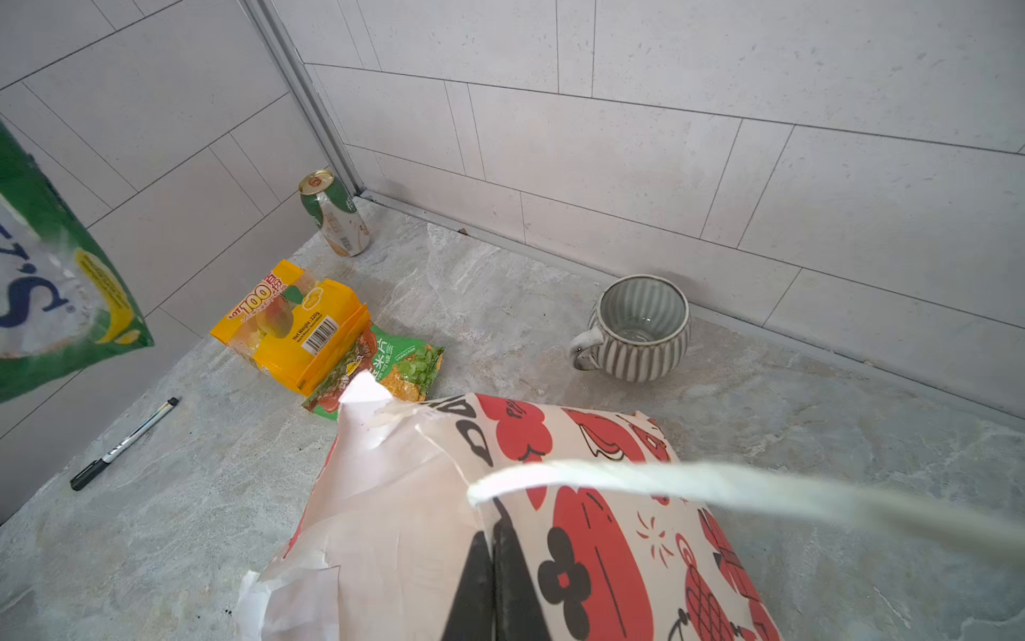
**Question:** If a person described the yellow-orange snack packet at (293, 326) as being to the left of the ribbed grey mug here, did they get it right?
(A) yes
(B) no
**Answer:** A

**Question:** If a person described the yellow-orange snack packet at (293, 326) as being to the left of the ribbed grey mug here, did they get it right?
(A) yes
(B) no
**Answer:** A

